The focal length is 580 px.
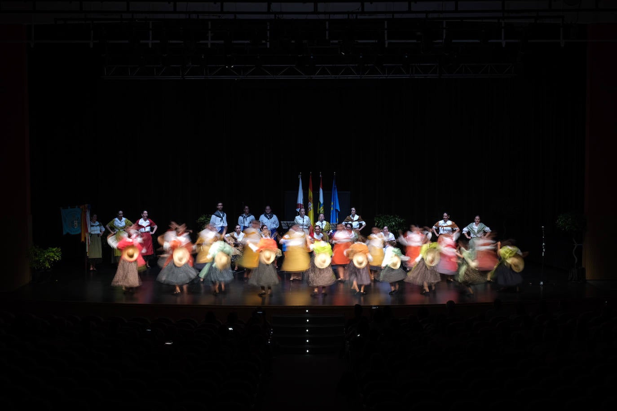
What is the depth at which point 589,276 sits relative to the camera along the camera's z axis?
554 inches

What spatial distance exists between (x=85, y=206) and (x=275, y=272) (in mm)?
6121

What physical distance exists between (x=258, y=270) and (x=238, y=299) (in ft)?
2.29

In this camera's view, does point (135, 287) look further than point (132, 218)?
No

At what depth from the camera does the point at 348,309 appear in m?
10.9

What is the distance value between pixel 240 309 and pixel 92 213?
824cm

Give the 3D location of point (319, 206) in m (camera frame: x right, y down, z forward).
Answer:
(0.33, 0.02, 17.34)

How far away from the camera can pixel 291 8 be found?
1346 centimetres

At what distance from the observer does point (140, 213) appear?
58.8 ft

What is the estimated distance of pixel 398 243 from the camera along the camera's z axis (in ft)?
59.3

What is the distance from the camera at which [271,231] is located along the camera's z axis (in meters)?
15.7

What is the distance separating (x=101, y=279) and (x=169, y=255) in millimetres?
2894

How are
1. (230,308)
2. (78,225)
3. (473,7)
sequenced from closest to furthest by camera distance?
1. (230,308)
2. (473,7)
3. (78,225)

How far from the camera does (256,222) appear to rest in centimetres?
1255

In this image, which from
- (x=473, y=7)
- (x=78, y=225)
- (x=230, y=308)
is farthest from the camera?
(x=78, y=225)

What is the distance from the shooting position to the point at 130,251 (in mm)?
11852

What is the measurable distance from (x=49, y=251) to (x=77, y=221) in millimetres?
1860

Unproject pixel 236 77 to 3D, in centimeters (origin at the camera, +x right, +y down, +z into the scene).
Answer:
(-187, -332, 1513)

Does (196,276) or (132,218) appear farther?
(132,218)

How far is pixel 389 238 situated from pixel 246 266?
132 inches

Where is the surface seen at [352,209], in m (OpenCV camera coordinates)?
(1.15, 0.10, 15.09)

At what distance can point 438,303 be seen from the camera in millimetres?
11234

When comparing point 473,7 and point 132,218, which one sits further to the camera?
point 132,218
